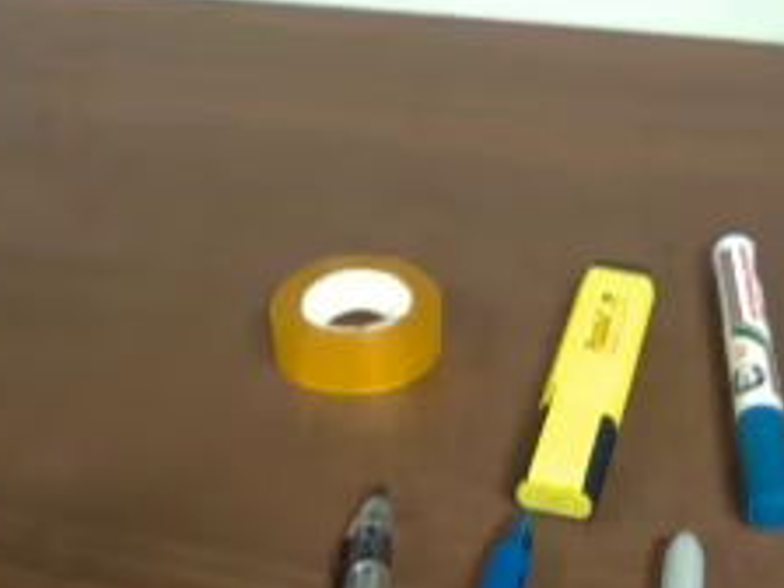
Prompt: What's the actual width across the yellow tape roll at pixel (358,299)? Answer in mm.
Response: 53 millimeters.

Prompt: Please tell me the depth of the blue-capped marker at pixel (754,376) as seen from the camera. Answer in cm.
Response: 35.4 centimeters.

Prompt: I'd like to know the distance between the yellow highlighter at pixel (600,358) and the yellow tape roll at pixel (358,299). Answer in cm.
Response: 8.3 centimeters.

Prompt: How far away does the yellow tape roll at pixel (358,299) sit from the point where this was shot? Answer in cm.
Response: 38.3 centimeters.

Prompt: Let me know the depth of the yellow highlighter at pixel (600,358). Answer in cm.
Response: 36.2 centimeters.

